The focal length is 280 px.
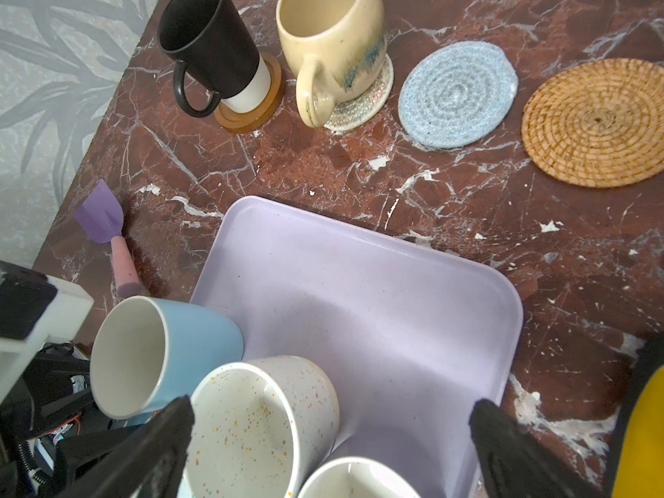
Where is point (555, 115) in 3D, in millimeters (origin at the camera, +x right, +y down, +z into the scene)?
(188, -106, 241)

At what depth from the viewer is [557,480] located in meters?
0.06

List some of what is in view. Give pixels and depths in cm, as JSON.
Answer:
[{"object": "speckled mug", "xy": [258, 422], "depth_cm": 25.2}, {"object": "tray", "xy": [370, 302], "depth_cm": 25.9}, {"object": "tilted blue mug", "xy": [198, 340], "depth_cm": 22.9}]

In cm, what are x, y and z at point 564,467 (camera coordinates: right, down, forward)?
(5.3, 4.7, 6.5)

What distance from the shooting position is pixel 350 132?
1.037ft

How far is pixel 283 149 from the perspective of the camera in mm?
345

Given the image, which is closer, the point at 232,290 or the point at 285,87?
the point at 232,290

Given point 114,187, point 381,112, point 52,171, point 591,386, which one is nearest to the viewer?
point 591,386

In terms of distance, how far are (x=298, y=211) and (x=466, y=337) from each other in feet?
0.63

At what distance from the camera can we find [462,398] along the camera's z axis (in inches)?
8.53

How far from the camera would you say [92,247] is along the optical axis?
1.425 ft

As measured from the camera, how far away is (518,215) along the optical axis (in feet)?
0.78

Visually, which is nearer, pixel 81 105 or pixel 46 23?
pixel 46 23

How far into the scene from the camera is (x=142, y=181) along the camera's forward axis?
16.88 inches

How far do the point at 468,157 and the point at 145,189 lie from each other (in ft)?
1.44

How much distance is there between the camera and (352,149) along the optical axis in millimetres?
310

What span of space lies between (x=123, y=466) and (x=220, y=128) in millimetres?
403

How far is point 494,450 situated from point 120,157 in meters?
0.59
